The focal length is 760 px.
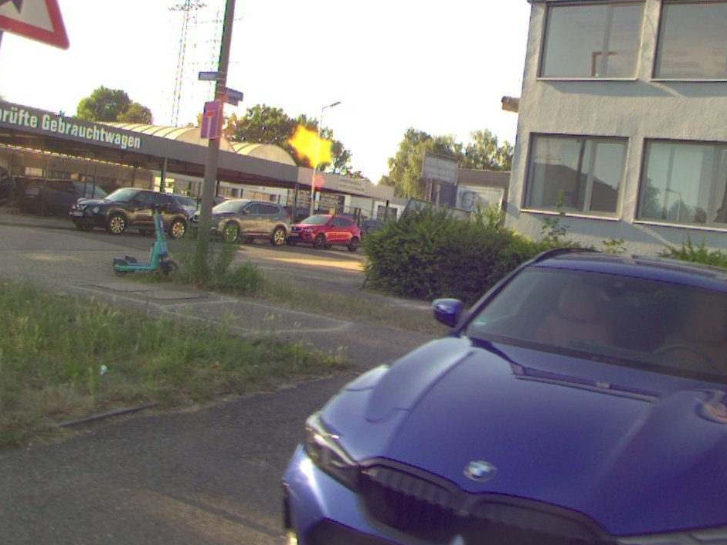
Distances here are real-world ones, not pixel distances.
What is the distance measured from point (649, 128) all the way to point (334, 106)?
23.0 meters

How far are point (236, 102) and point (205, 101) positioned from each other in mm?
647

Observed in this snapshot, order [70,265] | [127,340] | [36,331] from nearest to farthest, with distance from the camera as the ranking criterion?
[36,331] → [127,340] → [70,265]

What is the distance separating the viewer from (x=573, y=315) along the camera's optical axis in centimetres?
471

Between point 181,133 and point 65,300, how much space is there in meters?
31.4

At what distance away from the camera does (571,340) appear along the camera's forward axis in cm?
469

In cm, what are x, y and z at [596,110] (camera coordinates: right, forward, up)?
(549, 1745, 365)

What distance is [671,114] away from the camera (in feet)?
54.0

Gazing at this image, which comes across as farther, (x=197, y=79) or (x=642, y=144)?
(x=642, y=144)

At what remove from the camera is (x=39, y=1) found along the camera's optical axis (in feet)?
16.3

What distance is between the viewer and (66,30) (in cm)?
528

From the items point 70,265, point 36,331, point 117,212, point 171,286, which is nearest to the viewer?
point 36,331

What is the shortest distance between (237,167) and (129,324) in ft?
113

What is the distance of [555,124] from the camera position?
59.3ft

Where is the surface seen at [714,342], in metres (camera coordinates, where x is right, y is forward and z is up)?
(2.08, 4.37, -0.40)

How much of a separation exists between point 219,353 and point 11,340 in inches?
66.6

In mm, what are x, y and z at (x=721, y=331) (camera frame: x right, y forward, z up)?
(2088, 4301, -332)

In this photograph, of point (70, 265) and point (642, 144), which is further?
point (642, 144)

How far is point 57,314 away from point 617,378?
22.6ft

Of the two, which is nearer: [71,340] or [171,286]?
[71,340]

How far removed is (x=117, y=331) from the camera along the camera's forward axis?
731 centimetres

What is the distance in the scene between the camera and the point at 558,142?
1834 cm

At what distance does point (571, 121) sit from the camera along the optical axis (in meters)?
17.8
